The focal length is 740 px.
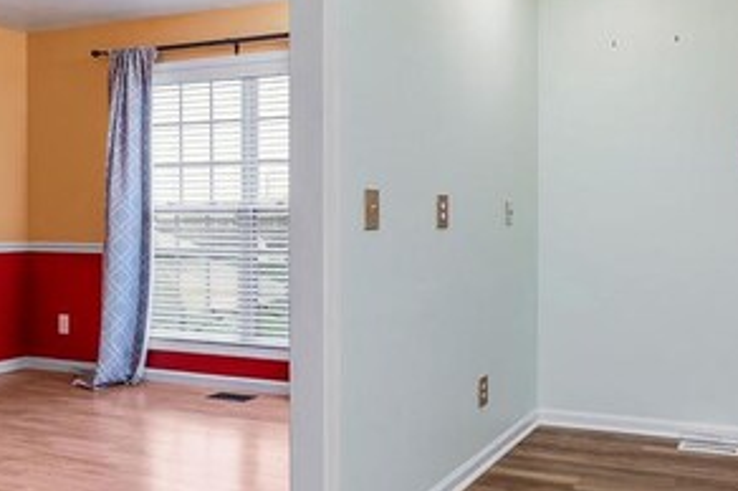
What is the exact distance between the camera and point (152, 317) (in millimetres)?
5533

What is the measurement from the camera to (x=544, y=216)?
391 centimetres

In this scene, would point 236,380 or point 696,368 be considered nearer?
point 696,368

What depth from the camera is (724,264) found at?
11.2 ft

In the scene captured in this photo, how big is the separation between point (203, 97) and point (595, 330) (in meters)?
3.07

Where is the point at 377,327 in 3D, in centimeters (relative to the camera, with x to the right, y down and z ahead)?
(5, 27, 249)

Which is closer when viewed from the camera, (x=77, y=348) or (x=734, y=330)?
(x=734, y=330)

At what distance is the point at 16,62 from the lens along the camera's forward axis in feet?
19.7

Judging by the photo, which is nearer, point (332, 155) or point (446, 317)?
point (332, 155)

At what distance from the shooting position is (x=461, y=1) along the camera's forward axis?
3.02 m

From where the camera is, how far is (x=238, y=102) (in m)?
5.07

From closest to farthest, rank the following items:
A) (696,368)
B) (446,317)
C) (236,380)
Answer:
(446,317) < (696,368) < (236,380)

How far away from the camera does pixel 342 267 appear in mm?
2279

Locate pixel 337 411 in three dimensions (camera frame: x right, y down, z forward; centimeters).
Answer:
(-8, 49, 226)

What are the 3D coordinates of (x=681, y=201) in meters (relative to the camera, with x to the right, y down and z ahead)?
(1.59, -0.22, 3.51)

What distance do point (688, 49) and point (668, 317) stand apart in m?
1.37

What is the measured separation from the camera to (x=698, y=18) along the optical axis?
343 cm

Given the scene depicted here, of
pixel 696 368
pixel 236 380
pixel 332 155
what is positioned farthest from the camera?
pixel 236 380

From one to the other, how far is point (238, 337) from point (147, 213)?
3.44ft

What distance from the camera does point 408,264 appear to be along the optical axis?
266cm

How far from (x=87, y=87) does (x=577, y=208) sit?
3.78 meters

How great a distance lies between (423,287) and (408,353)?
0.26 metres

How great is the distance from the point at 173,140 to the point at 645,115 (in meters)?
3.26
